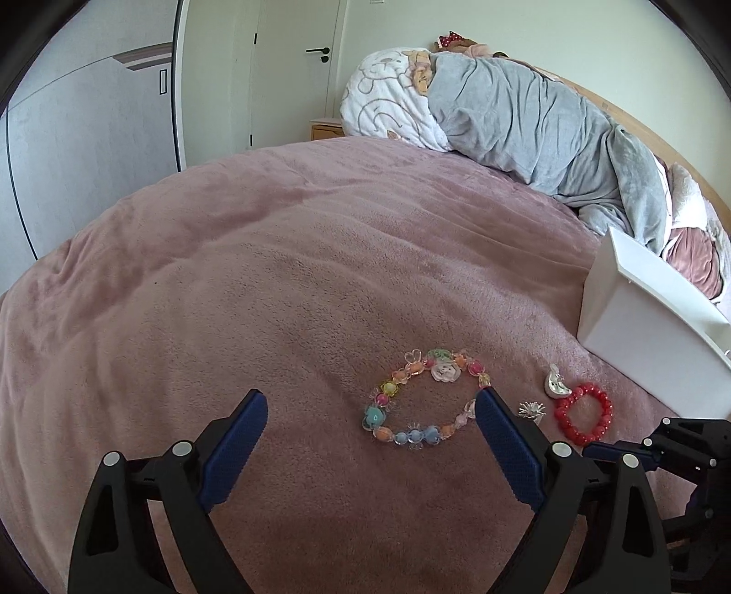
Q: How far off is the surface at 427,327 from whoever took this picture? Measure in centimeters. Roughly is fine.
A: About 21 cm from the camera.
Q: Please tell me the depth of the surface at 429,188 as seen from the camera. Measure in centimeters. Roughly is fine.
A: 45 cm.
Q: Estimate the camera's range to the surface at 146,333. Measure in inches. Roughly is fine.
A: Somewhere near 6 in.
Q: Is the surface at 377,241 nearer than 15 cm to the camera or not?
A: no
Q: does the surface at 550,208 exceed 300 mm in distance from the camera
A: yes
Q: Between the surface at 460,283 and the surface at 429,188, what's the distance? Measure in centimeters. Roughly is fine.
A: Around 27 cm.
